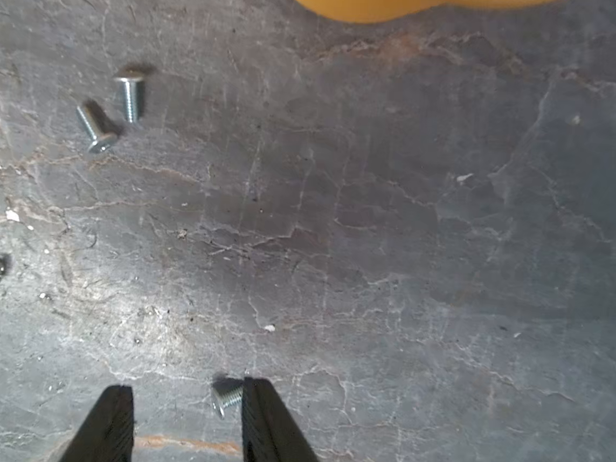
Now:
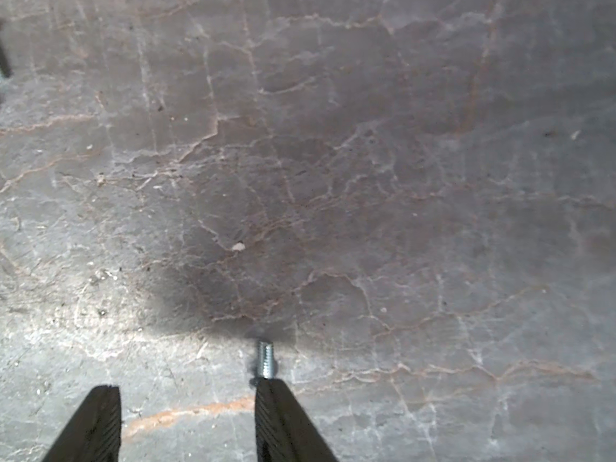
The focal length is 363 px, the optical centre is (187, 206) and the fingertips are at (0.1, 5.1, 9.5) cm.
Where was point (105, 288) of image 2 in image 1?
[148, 322]
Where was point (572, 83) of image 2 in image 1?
[528, 301]
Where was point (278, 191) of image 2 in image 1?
[316, 297]
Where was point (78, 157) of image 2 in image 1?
[171, 209]
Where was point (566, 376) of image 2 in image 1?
out of view
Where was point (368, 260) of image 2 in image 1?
[357, 370]
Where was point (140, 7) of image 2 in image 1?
[272, 115]
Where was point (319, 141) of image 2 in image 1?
[360, 273]
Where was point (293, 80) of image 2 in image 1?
[361, 222]
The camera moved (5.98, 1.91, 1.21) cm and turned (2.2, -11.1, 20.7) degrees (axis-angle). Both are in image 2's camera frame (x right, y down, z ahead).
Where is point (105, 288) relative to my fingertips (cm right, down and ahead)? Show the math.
Match in image 1: (148, 322)
Lens distortion: small
Corrected for the turn = (148, 322) rotated by (-2.2, 11.1, -20.7) degrees = (264, 332)
Shift in x = 264 − 105 = 159 px
Pixels from centre = 264 − 187 = 77 px
Depth = (focal length × move right − pixels from centre × move ahead) / shift = (363 × 5.98 − 77 × 1.21) / 159 = (2170.74 − 93.17) / 159 = 2077.57 / 159 = 13.1 cm
Right of the camera ≈ -3.0 cm
Down from the camera ≈ 2.8 cm
Offset = (right, down, depth) − fingertips = (-3.0, 2.8, 13.1) − (0.1, 5.1, 9.5) = (-3.1, -2.3, 3.6) cm
If I closed now, would that point be between the fingertips? no
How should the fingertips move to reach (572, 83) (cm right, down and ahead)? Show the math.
Match in image 1: (528, 301)
Lens distortion: small
Corrected for the turn = (528, 301) rotated by (-2.2, 11.1, -20.7) degrees = (713, 167)
Shift in x = 713 − 572 = 141 px
Pixels from centre = 713 − 187 = 526 px
Depth = (focal length × move right − pixels from centre × move ahead) / shift = (363 × 5.98 − 526 × 1.21) / 141 = (2170.74 − 636.46) / 141 = 1534.28 / 141 = 10.9 cm
Right of the camera ≈ 11.6 cm
Down from the camera ≈ -3.4 cm
Offset = (right, down, depth) − fingertips = (11.6, -3.4, 10.9) − (0.1, 5.1, 9.5) = (11.5, -8.5, 1.4) cm
If I closed now, would that point be between the fingertips? no
